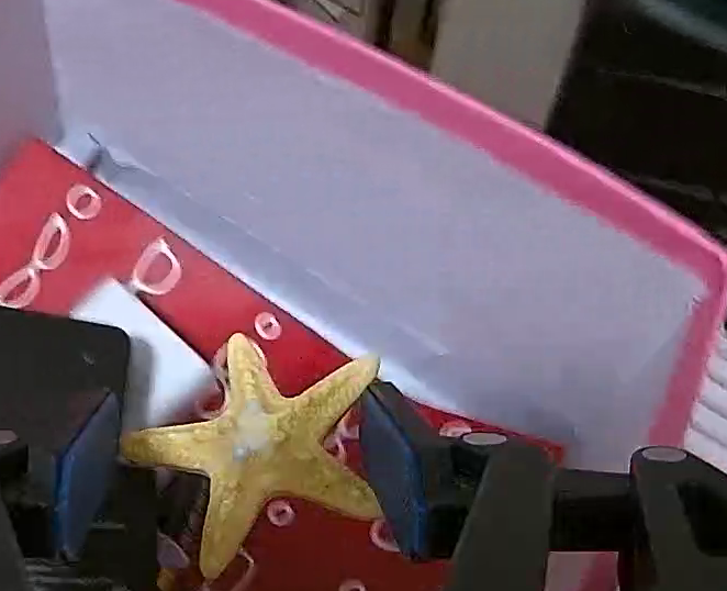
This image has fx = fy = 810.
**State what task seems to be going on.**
A gripper seems to be picking up a starfish from a container or placing it there.

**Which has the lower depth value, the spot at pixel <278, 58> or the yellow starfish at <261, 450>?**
yellow starfish at <261, 450>

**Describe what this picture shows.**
A yellow starfish sits between the dark jaws of a gripper, above a pink-rimmed container with a pale inner wall, a red patterned bottom and some black and white objects inside.

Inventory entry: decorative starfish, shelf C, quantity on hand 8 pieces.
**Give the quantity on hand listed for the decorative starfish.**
8 pieces

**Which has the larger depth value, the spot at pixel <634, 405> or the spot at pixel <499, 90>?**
spot at pixel <499, 90>

